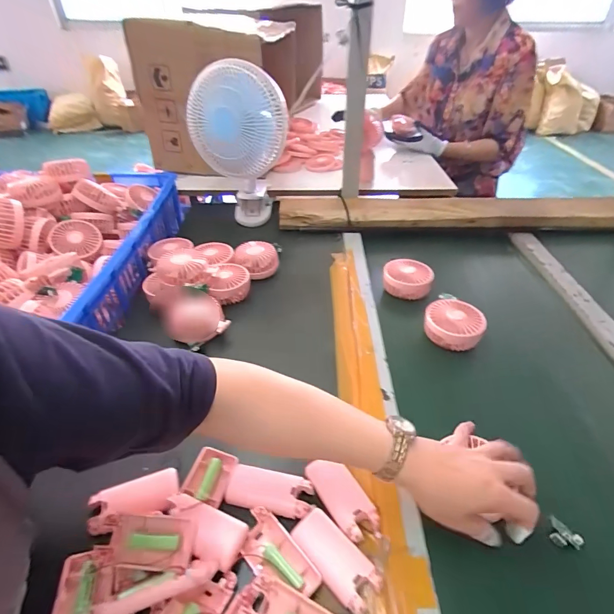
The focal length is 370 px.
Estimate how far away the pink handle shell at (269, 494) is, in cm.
42.1
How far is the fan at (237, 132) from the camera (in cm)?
84.3
